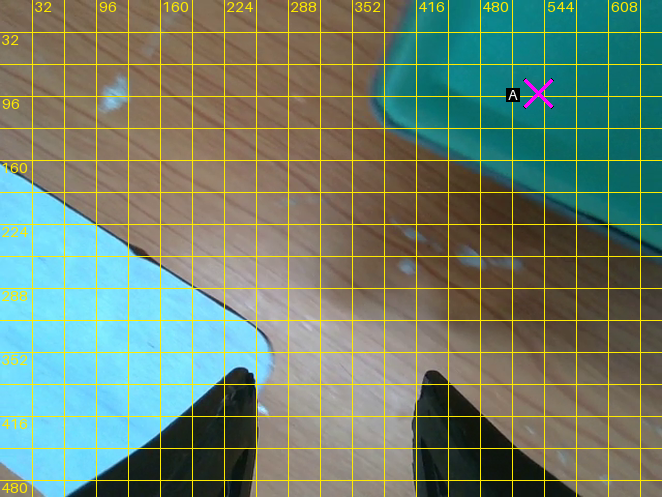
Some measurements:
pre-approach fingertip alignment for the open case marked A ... Right: 45 millimeters / up: 62 millimeters
